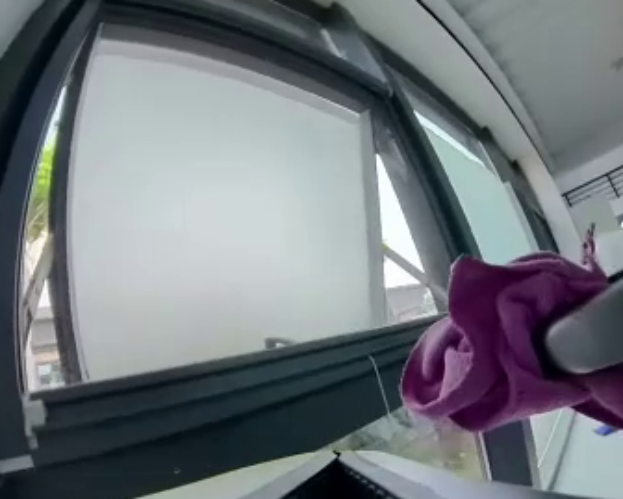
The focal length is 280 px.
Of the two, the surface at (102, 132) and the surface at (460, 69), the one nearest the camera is the surface at (102, 132).
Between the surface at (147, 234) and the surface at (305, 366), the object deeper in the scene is the surface at (147, 234).
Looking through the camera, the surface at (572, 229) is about 82.6 in away.
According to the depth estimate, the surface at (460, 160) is 53.6 in from the camera.
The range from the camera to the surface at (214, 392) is 9.3 in.
